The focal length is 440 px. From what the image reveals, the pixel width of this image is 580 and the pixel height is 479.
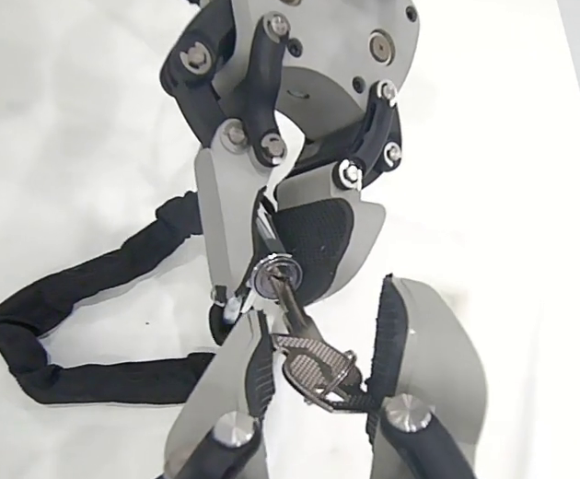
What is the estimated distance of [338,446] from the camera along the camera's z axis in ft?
0.85

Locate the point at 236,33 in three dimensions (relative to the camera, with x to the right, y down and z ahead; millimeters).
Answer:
(-17, -63, 149)

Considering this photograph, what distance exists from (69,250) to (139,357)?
8.4 centimetres

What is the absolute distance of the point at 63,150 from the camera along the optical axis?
32.5 cm

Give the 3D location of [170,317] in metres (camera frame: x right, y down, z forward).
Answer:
(-0.081, 0.052, 0.299)

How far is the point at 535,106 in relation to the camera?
1.375ft

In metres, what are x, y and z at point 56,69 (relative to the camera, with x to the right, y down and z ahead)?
(-0.165, -0.119, 0.344)

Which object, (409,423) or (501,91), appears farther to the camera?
(501,91)

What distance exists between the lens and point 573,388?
0.34 m

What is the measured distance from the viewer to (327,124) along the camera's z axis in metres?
0.17

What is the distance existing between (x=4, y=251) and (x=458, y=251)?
1.002 feet

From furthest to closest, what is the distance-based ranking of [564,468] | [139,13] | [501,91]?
[501,91] → [139,13] → [564,468]

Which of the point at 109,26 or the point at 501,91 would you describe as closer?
the point at 109,26

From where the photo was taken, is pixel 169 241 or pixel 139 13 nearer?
pixel 169 241

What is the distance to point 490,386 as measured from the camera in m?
0.29

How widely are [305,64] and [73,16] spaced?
28.8 centimetres

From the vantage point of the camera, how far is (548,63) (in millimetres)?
442

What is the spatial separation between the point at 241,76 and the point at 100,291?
0.647 ft

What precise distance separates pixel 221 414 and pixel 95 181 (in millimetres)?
272

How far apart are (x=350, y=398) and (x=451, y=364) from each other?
30 mm

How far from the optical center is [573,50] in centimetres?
139.8

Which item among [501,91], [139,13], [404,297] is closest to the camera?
[404,297]

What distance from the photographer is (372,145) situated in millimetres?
160
